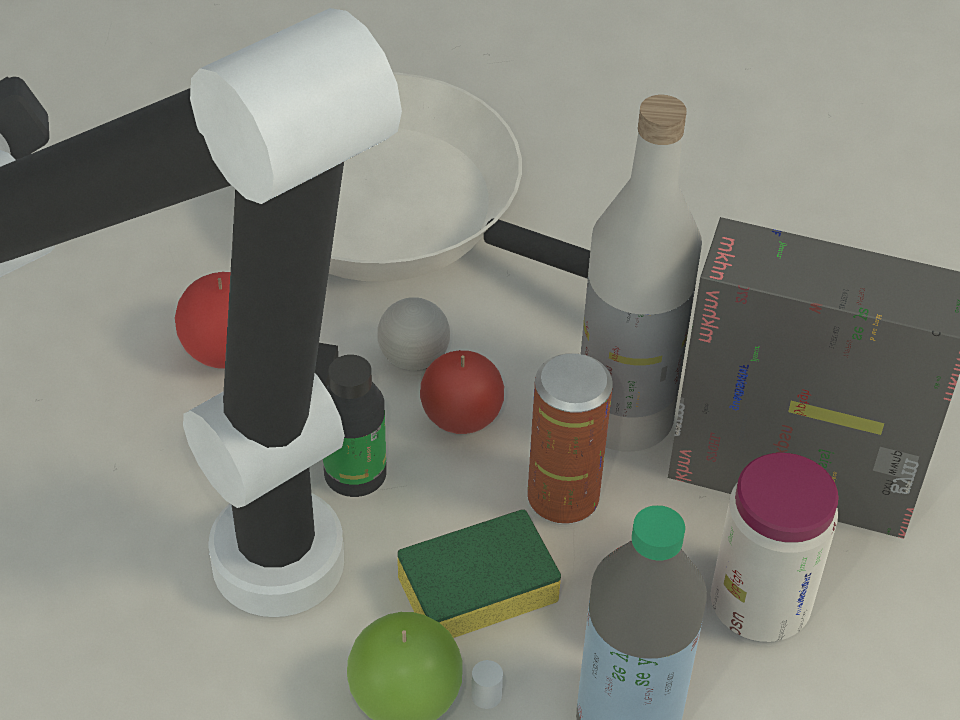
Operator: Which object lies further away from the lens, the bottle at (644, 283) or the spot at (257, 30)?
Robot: the spot at (257, 30)
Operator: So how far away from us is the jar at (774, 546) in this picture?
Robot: 1.12 meters
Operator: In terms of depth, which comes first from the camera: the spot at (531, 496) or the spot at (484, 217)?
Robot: the spot at (531, 496)
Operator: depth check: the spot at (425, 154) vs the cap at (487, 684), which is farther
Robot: the spot at (425, 154)
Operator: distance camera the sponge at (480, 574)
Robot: 1.20 meters
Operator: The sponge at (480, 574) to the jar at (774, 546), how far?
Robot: 0.21 meters
